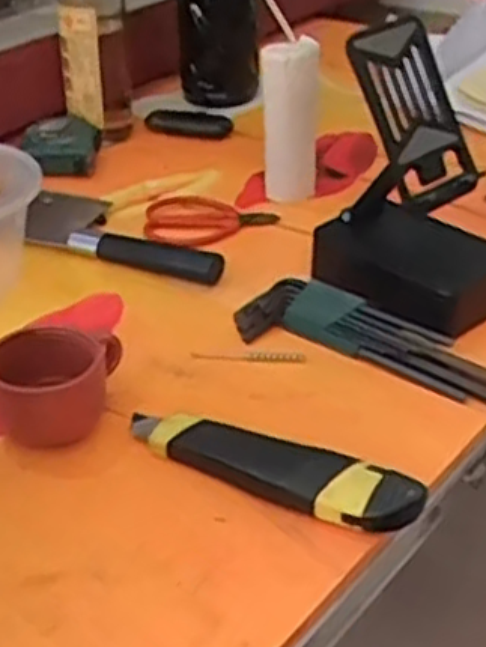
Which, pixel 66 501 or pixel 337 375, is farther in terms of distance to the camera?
pixel 337 375

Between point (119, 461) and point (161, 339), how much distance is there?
0.129 metres

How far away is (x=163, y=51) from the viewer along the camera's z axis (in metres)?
0.967

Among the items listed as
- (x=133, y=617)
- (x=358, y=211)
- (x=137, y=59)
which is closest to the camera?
(x=133, y=617)

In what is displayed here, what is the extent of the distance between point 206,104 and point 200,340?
1.417 feet

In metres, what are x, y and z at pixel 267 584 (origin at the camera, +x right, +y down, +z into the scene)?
(0.011, 0.120, 0.431)

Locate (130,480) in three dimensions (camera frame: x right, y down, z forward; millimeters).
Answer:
(-60, 83, 488)

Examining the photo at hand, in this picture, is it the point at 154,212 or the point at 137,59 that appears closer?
the point at 154,212

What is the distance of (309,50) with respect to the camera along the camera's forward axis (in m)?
0.686

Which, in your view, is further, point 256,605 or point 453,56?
point 453,56

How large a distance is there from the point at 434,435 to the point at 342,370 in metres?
0.072

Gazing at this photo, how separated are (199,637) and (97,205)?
0.439 m

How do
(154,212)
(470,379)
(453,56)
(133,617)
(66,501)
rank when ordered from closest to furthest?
(133,617)
(66,501)
(470,379)
(154,212)
(453,56)

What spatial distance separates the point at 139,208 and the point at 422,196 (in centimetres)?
26.2

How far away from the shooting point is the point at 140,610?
1.363 ft

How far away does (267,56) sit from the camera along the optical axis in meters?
0.709

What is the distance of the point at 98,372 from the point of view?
1.693ft

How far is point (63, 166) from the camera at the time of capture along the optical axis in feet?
2.618

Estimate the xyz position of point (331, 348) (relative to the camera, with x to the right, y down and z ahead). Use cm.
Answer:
(5.5, 1.6, 59.0)

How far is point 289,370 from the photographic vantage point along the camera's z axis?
0.577 meters

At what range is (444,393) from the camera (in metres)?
0.552

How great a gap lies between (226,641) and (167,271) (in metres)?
0.318

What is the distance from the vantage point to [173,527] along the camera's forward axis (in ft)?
1.507
